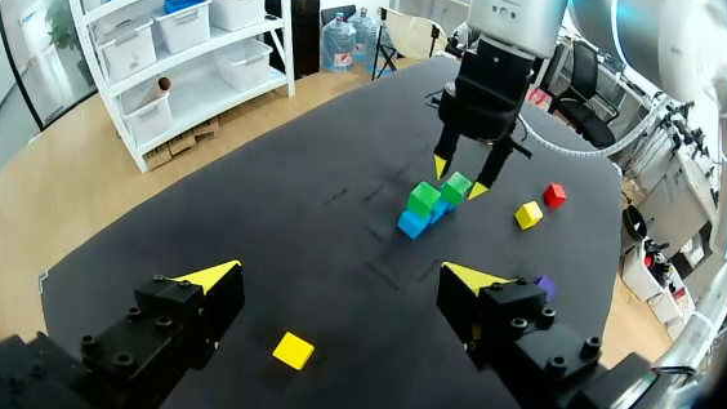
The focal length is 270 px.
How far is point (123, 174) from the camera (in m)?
1.276
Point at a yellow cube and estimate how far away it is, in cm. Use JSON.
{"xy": [294, 351], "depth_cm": 21.7}
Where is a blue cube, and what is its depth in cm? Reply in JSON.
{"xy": [411, 225], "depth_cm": 33.2}
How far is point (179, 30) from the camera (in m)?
1.038
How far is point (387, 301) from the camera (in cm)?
28.4
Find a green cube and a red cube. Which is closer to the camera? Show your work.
Green cube: pixel (423, 199), depth ~ 31.6 cm
Red cube: pixel (554, 196), depth ~ 36.3 cm
Depths: 31.6 < 36.3
Closer: green cube
